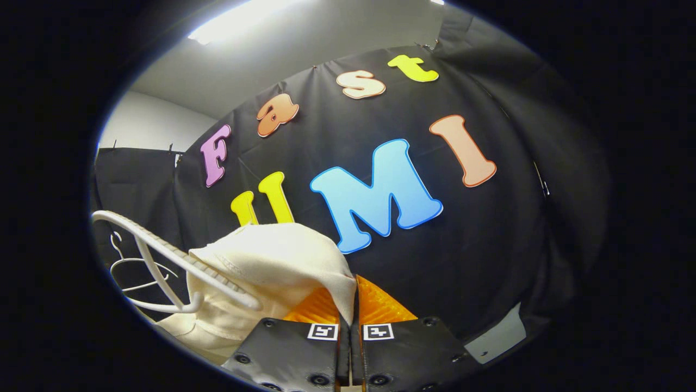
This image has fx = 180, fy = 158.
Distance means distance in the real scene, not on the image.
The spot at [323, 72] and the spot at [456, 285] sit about 46.2 inches from each other.
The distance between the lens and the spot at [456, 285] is 18.5 inches.
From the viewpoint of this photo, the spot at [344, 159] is 21.9 inches away.
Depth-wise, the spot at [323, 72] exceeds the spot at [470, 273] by 5.9 inches.
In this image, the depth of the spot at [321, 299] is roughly 4.0 inches.
